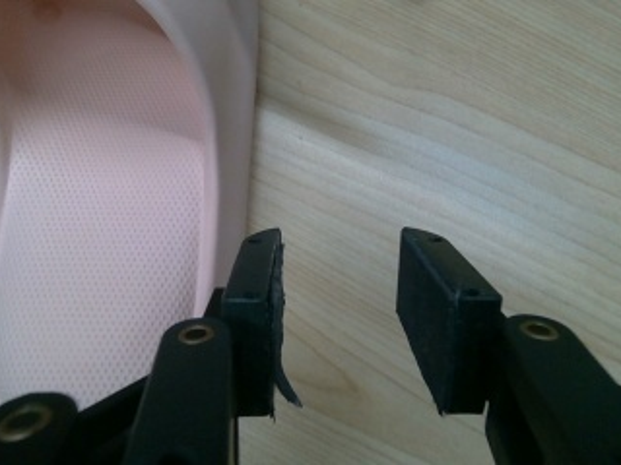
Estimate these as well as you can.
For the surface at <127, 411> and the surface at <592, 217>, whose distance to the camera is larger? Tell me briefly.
Probably the surface at <592, 217>.
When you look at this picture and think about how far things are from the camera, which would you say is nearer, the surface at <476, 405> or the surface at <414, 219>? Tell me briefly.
The surface at <476, 405> is nearer.
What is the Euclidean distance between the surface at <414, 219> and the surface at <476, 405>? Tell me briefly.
approx 0.104 m
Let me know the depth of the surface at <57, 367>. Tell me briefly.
Estimated at 0.132 m.
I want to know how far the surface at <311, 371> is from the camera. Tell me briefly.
0.161 m, roughly.
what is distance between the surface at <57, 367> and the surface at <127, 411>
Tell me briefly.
About 0.085 m.
